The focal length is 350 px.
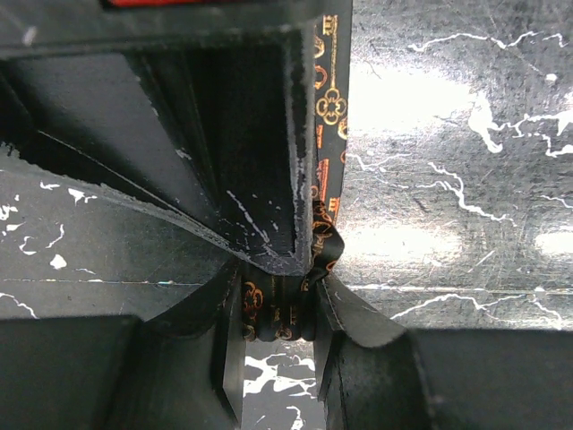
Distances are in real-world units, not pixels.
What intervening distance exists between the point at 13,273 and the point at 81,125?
130 millimetres

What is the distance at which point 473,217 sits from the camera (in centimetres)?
15.1

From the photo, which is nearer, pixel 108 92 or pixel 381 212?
pixel 108 92

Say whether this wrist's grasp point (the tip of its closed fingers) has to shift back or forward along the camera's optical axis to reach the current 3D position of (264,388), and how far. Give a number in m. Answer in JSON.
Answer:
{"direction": "forward", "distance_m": 0.024}

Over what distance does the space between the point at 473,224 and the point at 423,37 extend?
8.0 cm

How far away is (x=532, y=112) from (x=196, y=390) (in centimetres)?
15.7

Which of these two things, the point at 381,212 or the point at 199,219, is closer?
the point at 199,219

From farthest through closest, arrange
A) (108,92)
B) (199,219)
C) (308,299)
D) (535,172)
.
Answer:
(535,172)
(308,299)
(199,219)
(108,92)

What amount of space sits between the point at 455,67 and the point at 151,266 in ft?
0.491

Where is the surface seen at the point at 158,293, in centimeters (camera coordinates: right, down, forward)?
(-5.8, 3.4, 15.8)

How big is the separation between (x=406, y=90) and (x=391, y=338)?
104 mm

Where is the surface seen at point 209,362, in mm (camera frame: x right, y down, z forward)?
(-16, 30, 72)

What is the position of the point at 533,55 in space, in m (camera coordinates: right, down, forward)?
(0.095, -0.063, 0.134)

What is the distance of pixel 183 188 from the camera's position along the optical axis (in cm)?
7.5

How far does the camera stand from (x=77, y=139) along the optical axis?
0.219ft

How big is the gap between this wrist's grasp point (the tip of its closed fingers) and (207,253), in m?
0.034

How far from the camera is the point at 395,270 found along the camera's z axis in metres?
0.157

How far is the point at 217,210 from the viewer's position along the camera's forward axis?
0.081m

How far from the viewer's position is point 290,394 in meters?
0.175

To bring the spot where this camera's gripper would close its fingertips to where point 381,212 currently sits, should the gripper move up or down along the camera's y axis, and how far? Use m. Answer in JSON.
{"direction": "up", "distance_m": 0.022}

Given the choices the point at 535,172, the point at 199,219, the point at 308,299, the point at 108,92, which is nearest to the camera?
the point at 108,92

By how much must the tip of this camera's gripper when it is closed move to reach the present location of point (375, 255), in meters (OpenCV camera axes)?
(0.041, -0.003, 0.006)

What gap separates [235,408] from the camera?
11.3cm

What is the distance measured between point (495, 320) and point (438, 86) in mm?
113

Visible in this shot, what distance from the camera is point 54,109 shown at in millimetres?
61

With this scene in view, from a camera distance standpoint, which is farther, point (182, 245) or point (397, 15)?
point (182, 245)

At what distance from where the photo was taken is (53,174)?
2.67 inches
